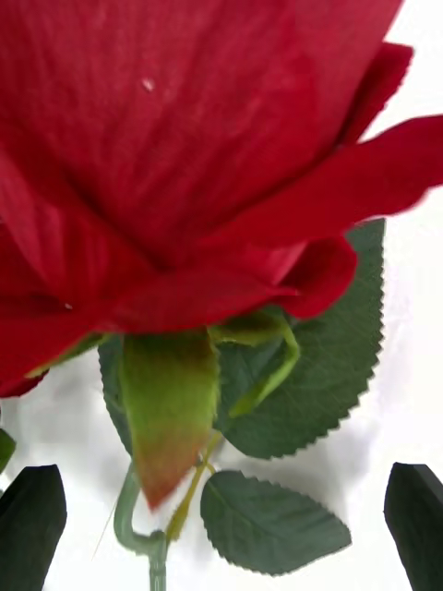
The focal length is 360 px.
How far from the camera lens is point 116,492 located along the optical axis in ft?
0.42

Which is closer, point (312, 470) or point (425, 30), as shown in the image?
point (425, 30)

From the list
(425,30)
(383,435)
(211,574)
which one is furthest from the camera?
(211,574)

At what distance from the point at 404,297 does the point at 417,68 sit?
0.06m

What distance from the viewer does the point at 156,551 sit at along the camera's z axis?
0.419ft

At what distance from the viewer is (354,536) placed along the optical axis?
0.398 ft

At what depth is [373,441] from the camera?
0.11 metres

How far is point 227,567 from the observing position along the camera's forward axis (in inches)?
5.12

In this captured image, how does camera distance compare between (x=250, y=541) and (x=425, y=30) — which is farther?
(x=250, y=541)

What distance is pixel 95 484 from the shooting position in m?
0.13

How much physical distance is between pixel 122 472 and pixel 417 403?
0.323 ft

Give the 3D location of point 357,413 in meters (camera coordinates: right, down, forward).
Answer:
(0.043, 0.036, 0.110)

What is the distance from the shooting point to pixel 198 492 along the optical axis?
0.12 metres

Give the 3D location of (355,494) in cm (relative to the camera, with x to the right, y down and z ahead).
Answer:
(4.5, 6.5, 11.7)

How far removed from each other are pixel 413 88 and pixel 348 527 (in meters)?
0.13

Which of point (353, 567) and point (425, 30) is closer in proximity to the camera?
point (425, 30)

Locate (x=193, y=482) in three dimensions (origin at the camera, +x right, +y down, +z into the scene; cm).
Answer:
(-0.8, 6.3, 12.1)

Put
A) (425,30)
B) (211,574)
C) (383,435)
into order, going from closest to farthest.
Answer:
1. (425,30)
2. (383,435)
3. (211,574)

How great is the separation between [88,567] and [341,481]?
10.2 cm

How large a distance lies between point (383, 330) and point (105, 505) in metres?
0.11

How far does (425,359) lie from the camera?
0.341 ft

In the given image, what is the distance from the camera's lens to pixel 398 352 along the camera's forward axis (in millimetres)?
104
